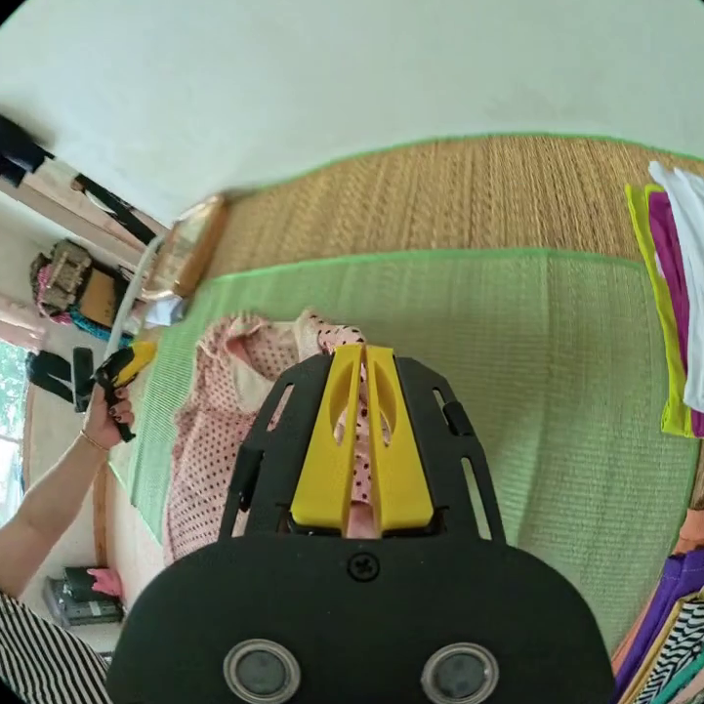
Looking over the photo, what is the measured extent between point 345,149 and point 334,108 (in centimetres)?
10.9

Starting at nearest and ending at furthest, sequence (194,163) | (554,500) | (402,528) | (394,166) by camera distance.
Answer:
1. (402,528)
2. (554,500)
3. (394,166)
4. (194,163)

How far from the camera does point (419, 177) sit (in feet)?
1.43

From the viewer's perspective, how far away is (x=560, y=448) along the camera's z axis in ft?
0.77

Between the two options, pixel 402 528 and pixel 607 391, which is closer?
pixel 402 528

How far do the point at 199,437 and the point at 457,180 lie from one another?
2.317 ft

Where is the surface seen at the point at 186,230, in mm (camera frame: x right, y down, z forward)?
(-584, -421, 810)

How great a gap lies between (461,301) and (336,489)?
0.33 metres

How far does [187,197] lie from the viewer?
802mm

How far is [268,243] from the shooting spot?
607mm

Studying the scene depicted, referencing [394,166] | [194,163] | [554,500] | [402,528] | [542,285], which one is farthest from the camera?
[194,163]

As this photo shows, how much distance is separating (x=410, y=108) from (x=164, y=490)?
3.338 ft

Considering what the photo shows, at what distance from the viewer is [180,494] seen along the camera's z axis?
509 mm

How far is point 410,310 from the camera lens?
14.84 inches

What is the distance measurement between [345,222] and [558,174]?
15.45 inches

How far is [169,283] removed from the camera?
0.72 m

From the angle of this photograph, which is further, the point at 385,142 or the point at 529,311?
the point at 385,142

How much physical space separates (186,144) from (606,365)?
1.01 metres

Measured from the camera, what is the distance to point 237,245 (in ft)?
2.25

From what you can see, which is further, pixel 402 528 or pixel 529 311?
pixel 529 311

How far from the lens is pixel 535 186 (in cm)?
32.6

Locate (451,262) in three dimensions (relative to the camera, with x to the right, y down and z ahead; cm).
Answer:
(14.2, -12.9, 36.5)

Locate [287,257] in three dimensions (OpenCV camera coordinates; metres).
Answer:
(-0.137, -0.199, 0.552)
